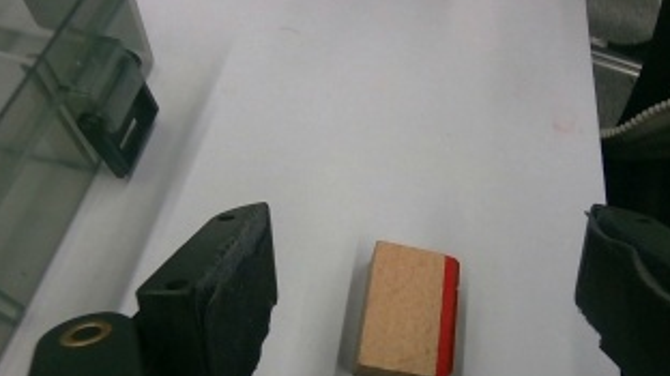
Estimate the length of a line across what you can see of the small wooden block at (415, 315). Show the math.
Actual span ≈ 2.5 cm
Edge pixels: (364, 307), (457, 322)
Apparent span = √((457 − 364)² + (322 − 307)²) = 94 px
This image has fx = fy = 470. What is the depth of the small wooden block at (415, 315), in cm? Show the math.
Depth = focal length × actual span ÷ apparent span = 470 × 2.5 ÷ 94 = 12.5 cm
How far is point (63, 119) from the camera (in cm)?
11.4
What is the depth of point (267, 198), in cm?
14.9
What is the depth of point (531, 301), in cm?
15.1
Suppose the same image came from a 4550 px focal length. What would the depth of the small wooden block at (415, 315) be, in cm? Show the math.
Depth = focal length × actual span ÷ apparent span = 4550 × 2.5 ÷ 94 = 121.0 cm
